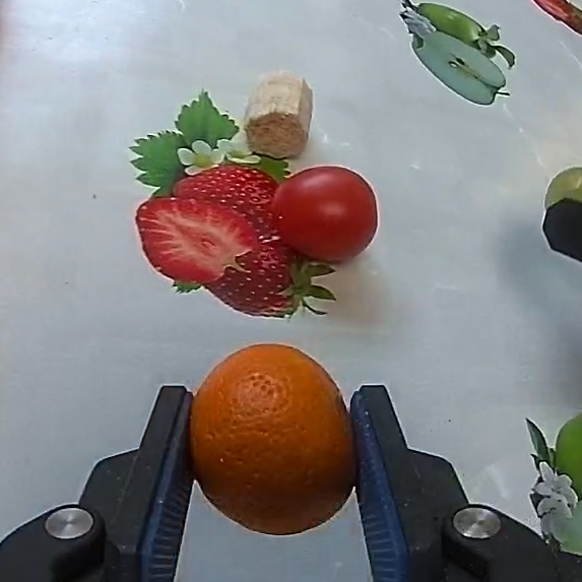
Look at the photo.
### If a horizontal line swept up the image from its bottom edge, which would it touch first, the orange @ (270,436) or the red tomato @ (321,211)?
the orange

### If y increases upward from the bottom of the image, is the y of the red tomato @ (321,211) minus the y of the orange @ (270,436) positive or negative?
positive

